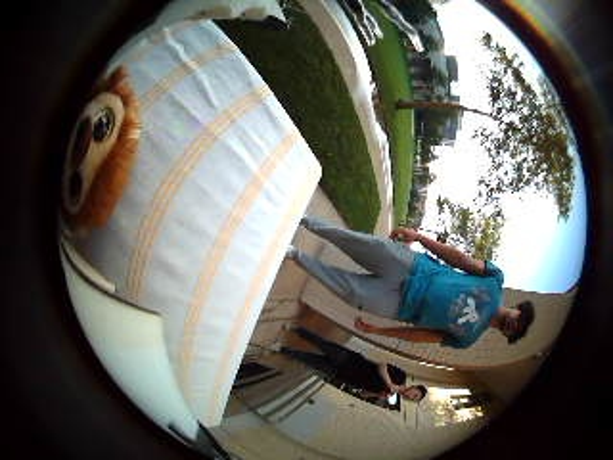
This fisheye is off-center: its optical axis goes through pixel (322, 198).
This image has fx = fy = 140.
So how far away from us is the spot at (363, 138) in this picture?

2.11 metres

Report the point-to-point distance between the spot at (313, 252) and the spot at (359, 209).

1.27 metres

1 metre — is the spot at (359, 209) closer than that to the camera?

No

